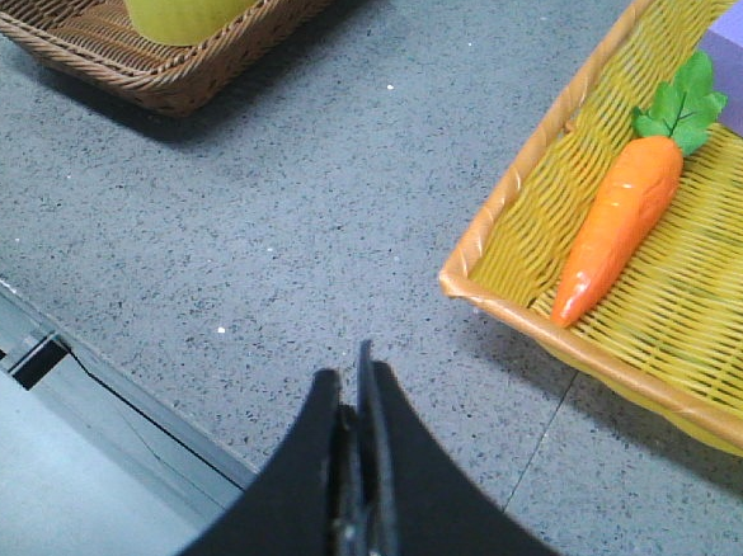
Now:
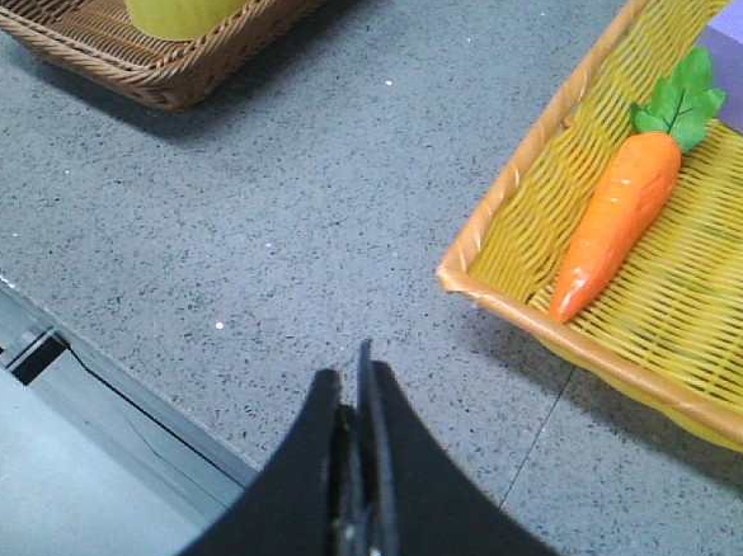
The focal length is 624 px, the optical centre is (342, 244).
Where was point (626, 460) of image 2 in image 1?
[629, 465]
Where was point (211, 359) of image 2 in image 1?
[213, 364]
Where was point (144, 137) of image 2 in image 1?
[145, 142]
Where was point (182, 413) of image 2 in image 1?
[184, 418]
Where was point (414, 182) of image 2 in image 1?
[416, 186]
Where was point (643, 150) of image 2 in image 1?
[644, 154]
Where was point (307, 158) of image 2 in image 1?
[309, 162]
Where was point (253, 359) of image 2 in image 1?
[254, 364]
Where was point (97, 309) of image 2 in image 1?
[98, 314]
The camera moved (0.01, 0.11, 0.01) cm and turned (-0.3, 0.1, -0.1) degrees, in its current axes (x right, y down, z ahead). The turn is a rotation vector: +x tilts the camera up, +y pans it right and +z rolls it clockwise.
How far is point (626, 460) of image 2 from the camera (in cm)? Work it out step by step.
In image 1: (629, 465)
Lens distortion: small
Corrected for the turn = (629, 465) rotated by (0.3, -0.1, 0.1) degrees = (627, 462)
Parallax in y = 462 - 460 = 2 px, too small to triangulate
Estimated depth ≈ 29.9 cm
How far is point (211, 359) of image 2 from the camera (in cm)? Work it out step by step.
In image 1: (213, 364)
Lens distortion: small
Corrected for the turn = (213, 364) rotated by (0.3, -0.1, 0.1) degrees = (212, 360)
Parallax in x = 212 - 211 = 1 px, too small to triangulate
Estimated depth ≈ 34.7 cm
